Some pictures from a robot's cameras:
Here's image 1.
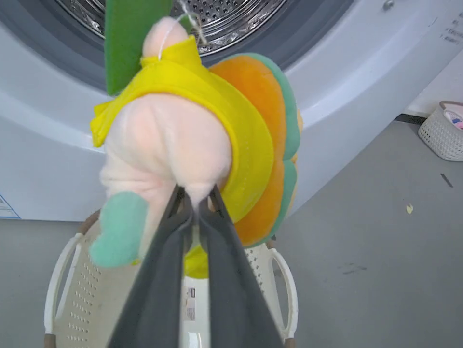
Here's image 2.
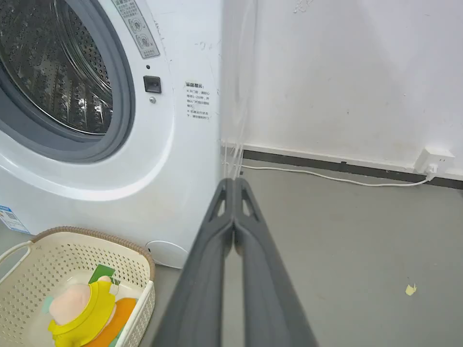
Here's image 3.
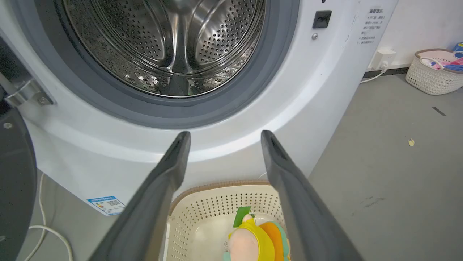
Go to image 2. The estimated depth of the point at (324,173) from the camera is 0.938 m.
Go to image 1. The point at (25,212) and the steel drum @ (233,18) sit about 0.456 m from each other.
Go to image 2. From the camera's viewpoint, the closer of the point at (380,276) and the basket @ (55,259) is the basket @ (55,259).
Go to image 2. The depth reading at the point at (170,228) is 0.479 m.
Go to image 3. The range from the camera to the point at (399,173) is 0.580 m.
